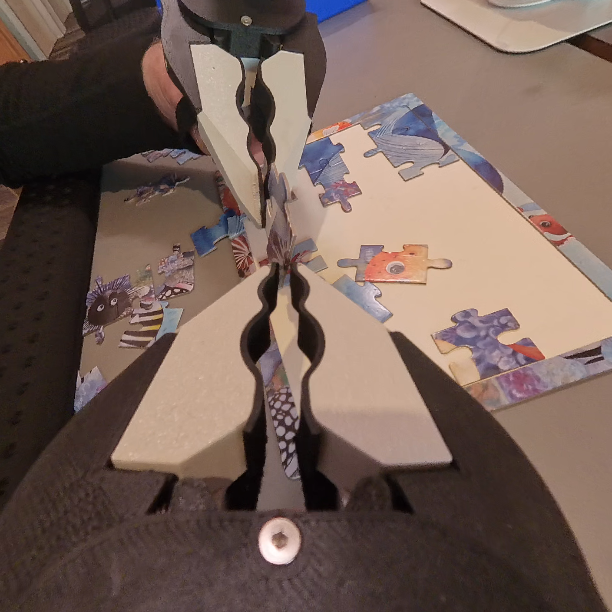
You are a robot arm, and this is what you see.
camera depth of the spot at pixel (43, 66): 31.5 centimeters
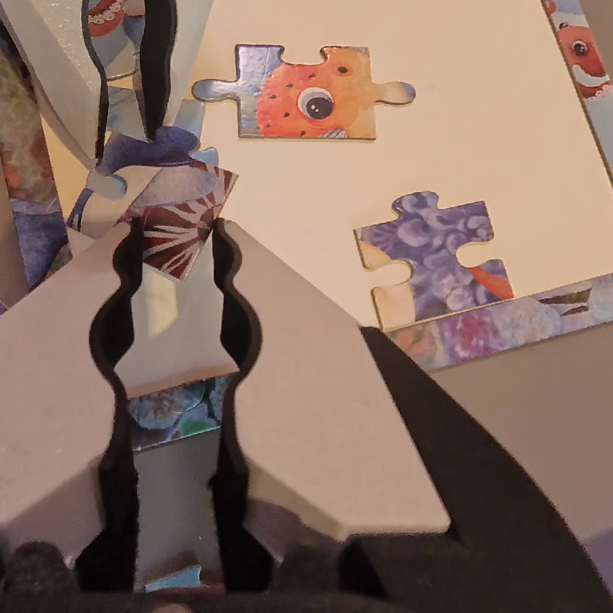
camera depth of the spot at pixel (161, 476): 15.5 centimeters
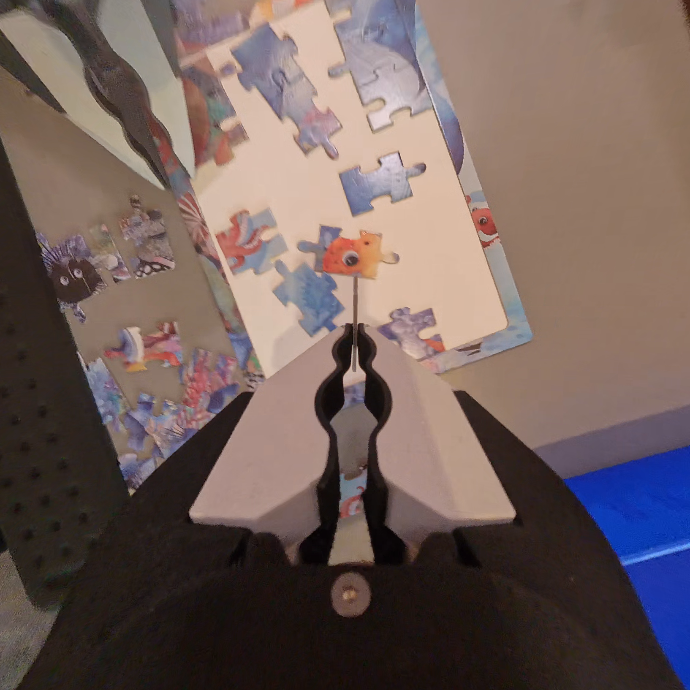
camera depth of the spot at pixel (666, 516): 16.7 centimeters
